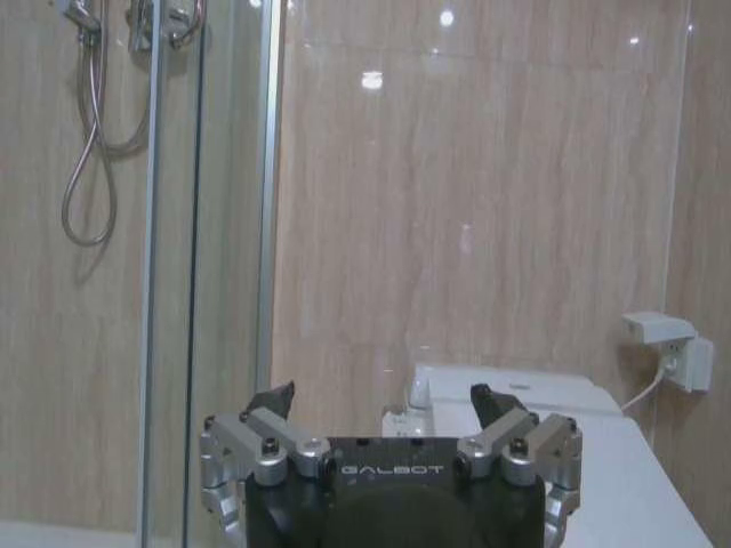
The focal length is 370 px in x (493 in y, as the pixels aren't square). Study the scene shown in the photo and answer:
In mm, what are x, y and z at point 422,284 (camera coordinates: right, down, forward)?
(146, 15, 1005)

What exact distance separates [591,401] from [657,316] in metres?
0.35

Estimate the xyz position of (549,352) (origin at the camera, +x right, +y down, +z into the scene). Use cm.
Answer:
(48.9, 15.1, 99.0)

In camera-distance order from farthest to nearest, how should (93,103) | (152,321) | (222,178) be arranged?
(93,103), (222,178), (152,321)

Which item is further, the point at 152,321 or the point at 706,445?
the point at 706,445

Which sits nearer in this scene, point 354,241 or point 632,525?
point 632,525

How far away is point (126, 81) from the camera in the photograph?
101.0cm

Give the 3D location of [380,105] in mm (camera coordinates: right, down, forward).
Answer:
(36, -352, 1012)

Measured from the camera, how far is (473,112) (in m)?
1.01

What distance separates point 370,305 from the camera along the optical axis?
1.00 metres

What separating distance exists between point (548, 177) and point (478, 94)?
0.26 m

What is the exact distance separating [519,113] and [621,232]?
1.203 ft

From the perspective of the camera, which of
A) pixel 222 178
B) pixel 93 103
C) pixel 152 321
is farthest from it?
pixel 93 103

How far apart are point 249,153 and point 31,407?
79.7cm

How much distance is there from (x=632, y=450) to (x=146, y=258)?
2.670 ft

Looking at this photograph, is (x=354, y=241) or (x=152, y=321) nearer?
(x=152, y=321)

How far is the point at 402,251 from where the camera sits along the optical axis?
3.300ft

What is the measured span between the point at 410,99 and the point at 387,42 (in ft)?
0.44

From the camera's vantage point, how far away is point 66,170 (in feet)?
3.29

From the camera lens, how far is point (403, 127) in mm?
1012

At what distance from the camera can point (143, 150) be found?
1002mm

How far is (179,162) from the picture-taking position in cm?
58.9

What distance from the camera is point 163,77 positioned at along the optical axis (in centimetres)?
57.4
